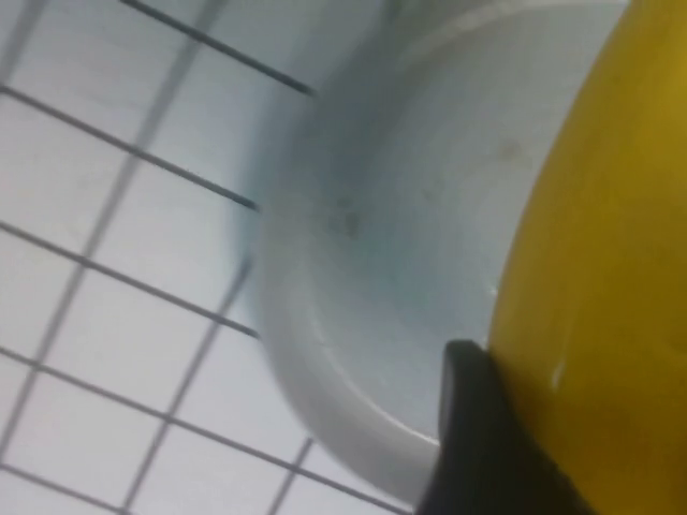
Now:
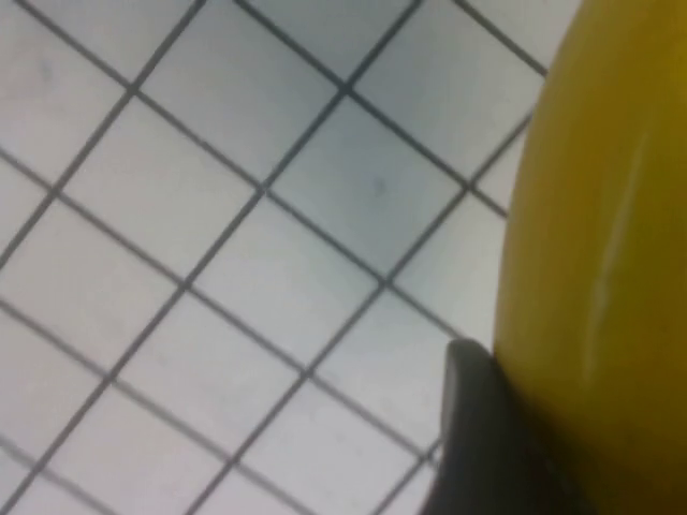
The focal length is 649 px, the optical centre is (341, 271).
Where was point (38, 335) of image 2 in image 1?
out of view
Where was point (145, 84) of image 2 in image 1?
out of view
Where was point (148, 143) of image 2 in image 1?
out of view
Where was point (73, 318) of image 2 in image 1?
out of view
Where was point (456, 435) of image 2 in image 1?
on the gripper
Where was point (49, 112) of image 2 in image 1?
out of view
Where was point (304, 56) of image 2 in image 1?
out of view
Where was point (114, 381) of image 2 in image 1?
out of view
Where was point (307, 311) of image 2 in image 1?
out of view
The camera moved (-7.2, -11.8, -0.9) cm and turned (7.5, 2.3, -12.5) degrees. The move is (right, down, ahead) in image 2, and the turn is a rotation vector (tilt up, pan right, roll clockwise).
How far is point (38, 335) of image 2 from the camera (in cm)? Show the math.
Match in image 1: out of view, so can't triangulate
Depth: about 20.6 cm
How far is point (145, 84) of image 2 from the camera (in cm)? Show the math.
Match in image 1: out of view, so can't triangulate
Depth: about 19.6 cm
